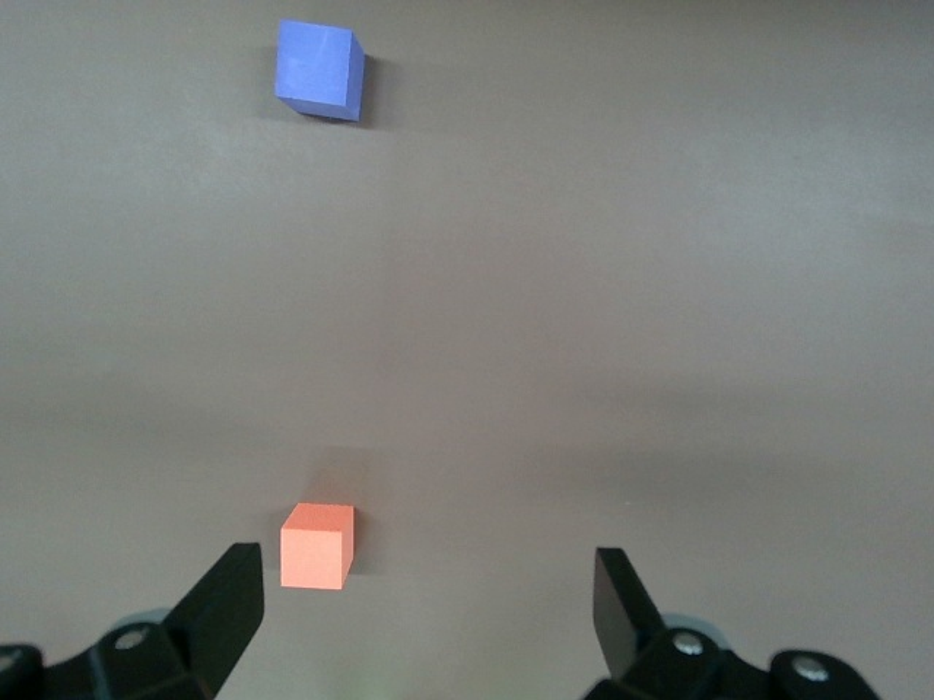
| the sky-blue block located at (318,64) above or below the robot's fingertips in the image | Above |
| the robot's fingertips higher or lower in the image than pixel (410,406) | Lower |
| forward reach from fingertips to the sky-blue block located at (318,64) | 13.2 in |
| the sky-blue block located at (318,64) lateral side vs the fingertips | Left |
